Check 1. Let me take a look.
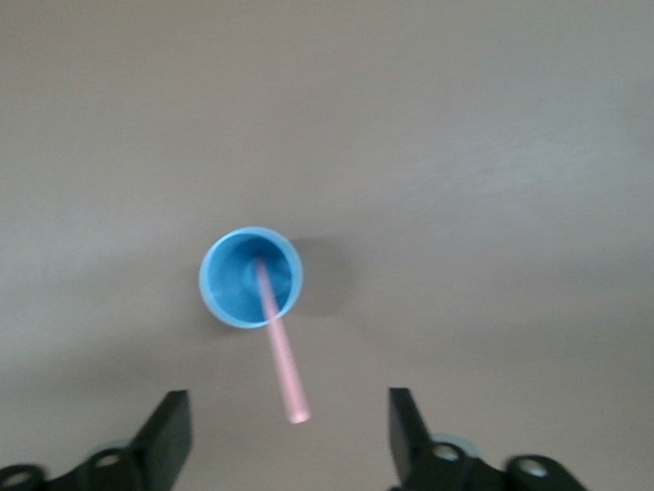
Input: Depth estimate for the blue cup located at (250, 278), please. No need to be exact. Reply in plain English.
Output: About 436 millimetres.
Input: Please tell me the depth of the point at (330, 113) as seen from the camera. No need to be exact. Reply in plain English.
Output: The depth is 454 millimetres.
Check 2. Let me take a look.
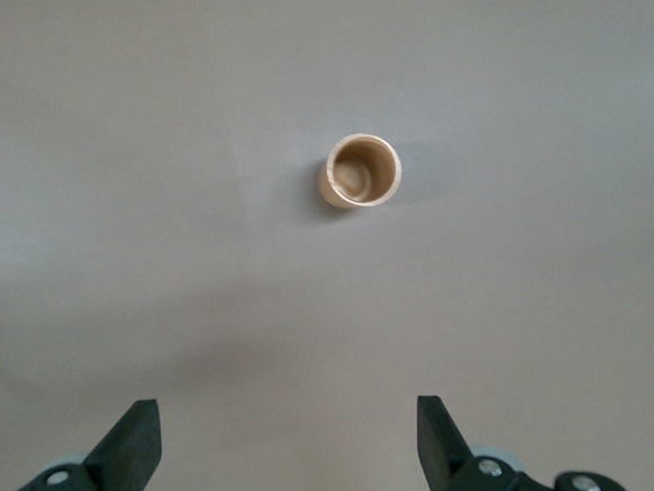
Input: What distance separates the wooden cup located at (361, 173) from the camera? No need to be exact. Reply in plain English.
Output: It's about 599 millimetres away.
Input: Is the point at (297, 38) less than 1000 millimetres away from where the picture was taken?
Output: Yes
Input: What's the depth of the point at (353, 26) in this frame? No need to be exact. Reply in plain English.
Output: Estimated at 595 millimetres.
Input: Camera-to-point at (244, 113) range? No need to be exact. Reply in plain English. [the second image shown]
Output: 590 millimetres.
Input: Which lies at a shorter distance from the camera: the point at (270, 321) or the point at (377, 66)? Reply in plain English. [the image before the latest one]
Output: The point at (270, 321) is the nearer one.
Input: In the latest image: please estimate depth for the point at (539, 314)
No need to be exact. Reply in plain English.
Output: It's roughly 655 millimetres from the lens.
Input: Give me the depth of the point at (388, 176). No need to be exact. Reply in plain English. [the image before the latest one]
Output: The camera is 452 millimetres from the point at (388, 176).
